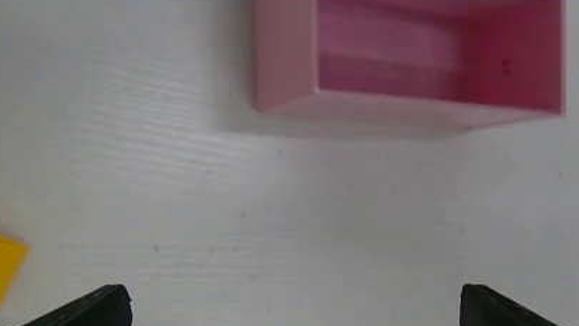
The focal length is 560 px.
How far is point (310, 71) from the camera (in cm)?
25.2
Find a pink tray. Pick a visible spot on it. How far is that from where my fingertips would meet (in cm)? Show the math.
Where the fingertips would meet: pixel (290, 298), depth ≈ 14.9 cm
Pink tray: pixel (373, 30), depth ≈ 34.5 cm
Ahead = object depth − fingertip depth = 34.5 − 14.9 = 19.6 cm
Right of the fingertips ≈ 4.4 cm
Down from the fingertips ≈ -14.4 cm
Straight-line distance = √(ahead² + right² + down²) = √(19.6² + 4.4² + (-14.4)²) = 24.7 cm
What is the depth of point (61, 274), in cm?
27.0
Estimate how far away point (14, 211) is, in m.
0.259
